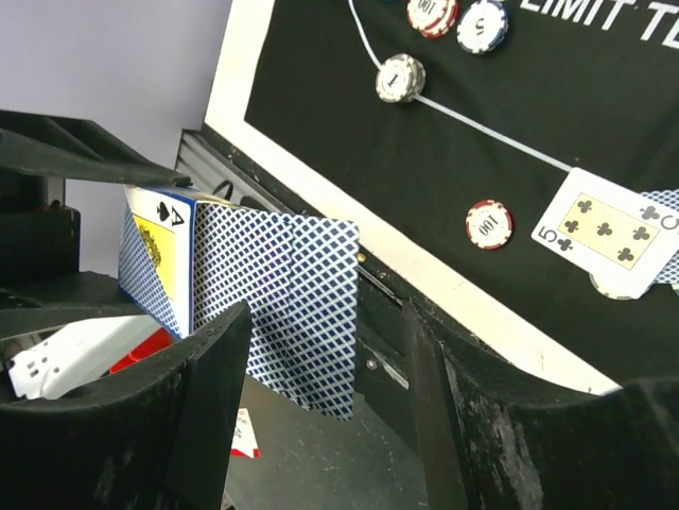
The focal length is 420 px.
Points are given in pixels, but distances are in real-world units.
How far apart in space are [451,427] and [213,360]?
0.195 feet

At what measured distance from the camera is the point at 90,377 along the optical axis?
0.422m

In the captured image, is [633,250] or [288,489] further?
[288,489]

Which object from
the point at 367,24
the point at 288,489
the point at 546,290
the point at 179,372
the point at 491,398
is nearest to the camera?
the point at 491,398

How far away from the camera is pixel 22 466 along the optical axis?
4.8cm

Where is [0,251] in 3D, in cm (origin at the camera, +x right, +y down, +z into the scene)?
(-17.1, -0.3, 20.6)

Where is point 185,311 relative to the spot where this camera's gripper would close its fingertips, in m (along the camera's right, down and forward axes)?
(-0.061, 0.004, 0.029)

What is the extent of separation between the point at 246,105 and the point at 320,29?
15.4 cm

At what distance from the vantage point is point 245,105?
0.565 m

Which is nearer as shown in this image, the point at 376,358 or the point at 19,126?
the point at 19,126

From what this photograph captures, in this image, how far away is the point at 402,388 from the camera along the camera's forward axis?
44.4cm

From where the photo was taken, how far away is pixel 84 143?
216mm

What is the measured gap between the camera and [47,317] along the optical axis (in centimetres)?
20.4

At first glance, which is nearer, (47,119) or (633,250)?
(47,119)

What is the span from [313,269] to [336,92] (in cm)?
37.9

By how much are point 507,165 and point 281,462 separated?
0.505m

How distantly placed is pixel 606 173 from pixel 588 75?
73 mm

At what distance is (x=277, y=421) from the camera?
1.949 feet

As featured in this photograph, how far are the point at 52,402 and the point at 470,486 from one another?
73 millimetres

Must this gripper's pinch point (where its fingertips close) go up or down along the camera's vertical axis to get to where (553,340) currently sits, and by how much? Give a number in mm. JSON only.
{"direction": "down", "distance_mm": 49}

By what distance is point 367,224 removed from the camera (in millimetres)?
452

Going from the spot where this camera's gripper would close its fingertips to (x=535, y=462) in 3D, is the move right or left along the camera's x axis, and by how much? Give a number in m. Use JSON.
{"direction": "right", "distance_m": 0.032}

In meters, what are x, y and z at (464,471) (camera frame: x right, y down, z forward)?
(0.022, 0.039, 0.076)

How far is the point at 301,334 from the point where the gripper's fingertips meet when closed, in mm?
16

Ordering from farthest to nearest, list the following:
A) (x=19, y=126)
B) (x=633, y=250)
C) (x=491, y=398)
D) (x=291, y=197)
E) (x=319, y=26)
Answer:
1. (x=291, y=197)
2. (x=319, y=26)
3. (x=633, y=250)
4. (x=19, y=126)
5. (x=491, y=398)

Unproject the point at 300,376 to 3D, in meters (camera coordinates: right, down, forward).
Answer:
(-0.014, 0.040, 0.139)

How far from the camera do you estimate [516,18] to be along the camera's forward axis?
330 millimetres
